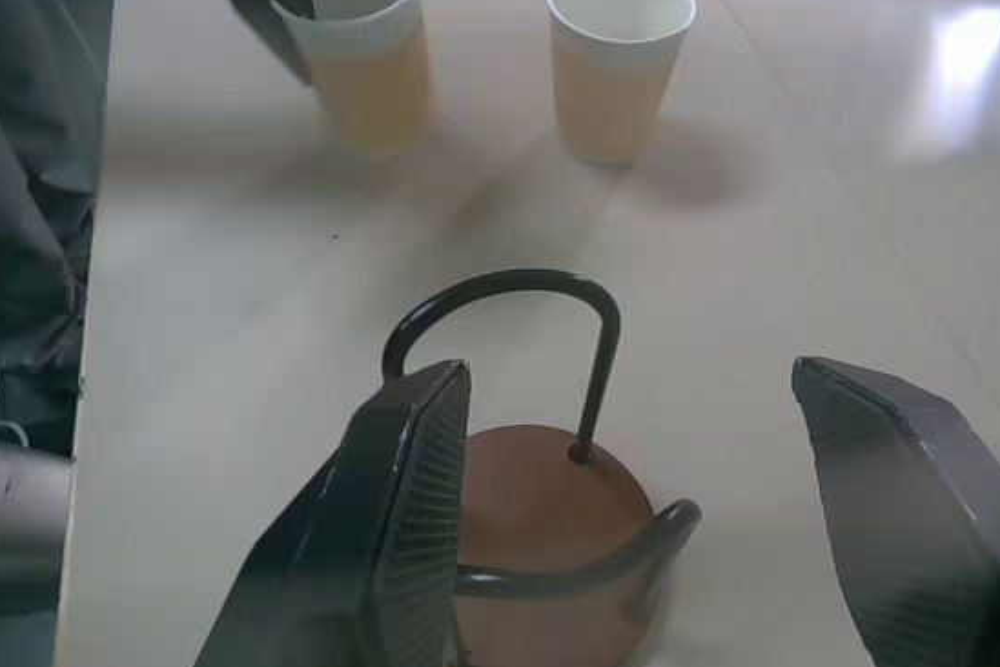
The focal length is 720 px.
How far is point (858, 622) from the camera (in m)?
0.08
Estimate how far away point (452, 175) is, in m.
0.39
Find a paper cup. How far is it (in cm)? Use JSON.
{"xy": [365, 46], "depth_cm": 31.7}
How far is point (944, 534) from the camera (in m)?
0.07
